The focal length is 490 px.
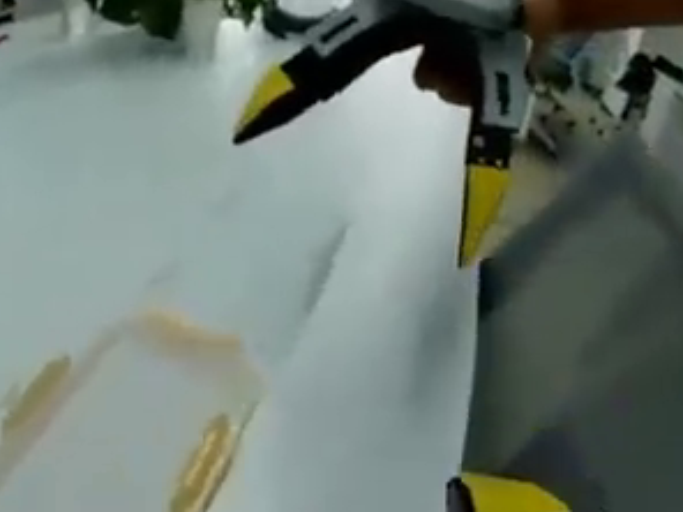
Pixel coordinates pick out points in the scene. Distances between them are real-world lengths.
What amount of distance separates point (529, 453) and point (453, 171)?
37.5cm

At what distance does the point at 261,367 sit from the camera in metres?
0.293

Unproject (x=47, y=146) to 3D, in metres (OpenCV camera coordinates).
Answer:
(-0.321, -0.127, 0.464)

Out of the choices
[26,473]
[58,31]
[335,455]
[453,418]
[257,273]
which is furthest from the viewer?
[58,31]

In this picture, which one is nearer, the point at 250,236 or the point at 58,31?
the point at 250,236

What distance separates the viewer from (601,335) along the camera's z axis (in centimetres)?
28.6

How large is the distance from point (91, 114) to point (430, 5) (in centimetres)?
47.8

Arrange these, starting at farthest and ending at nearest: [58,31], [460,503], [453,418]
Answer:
[58,31], [453,418], [460,503]

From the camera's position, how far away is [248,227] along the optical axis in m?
0.408

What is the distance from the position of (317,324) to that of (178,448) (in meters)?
0.132

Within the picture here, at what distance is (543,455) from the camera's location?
0.260 meters

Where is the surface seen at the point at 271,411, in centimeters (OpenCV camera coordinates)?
(-3.8, 8.9, 26.9)

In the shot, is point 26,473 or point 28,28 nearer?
point 26,473

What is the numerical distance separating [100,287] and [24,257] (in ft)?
0.254

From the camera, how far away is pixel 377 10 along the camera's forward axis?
0.261 meters

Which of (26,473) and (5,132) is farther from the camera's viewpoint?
(5,132)

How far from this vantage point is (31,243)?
336mm

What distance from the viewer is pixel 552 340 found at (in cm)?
32.9

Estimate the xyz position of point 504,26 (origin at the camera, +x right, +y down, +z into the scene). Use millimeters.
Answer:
(96, -122, 238)

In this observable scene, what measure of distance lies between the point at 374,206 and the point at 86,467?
1.138 ft

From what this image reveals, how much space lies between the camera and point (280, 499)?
22.7cm

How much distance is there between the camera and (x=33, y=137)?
0.480 m

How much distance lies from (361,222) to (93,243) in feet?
0.768
